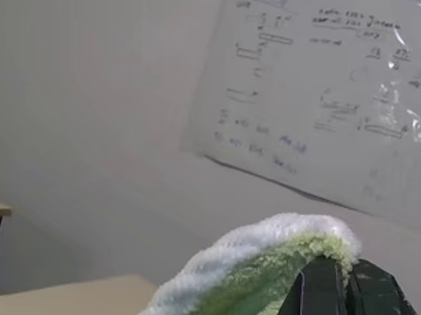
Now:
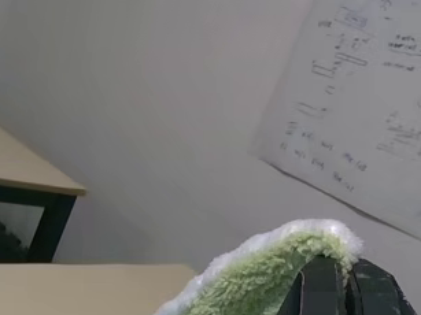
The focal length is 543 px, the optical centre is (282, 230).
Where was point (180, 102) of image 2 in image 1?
[100, 102]
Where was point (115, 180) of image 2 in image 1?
[40, 193]
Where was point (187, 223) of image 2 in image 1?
[126, 229]
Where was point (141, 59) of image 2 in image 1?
[50, 61]
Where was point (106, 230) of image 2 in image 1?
[38, 248]
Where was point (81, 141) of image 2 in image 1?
out of view
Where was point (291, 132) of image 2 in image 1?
[223, 121]
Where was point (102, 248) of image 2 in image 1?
[36, 267]
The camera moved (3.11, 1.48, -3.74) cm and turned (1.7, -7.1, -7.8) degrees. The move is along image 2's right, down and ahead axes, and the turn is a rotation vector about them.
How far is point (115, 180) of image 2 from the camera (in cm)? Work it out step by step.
Same point in image 1: (40, 193)
Lens distortion: small
With the camera's turn undone = (40, 193) rotated by (-1.7, 7.1, 7.8) degrees = (123, 184)
Parallax in x = 123 - 115 = 8 px, too small to triangulate
Depth ≈ 159.2 cm
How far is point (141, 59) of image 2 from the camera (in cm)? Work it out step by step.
Same point in image 1: (50, 61)
Lens distortion: small
With the camera's turn undone = (50, 61) rotated by (-1.7, 7.1, 7.8) degrees = (150, 61)
Parallax in x = 150 - 141 = 9 px, too small to triangulate
Depth ≈ 154.5 cm
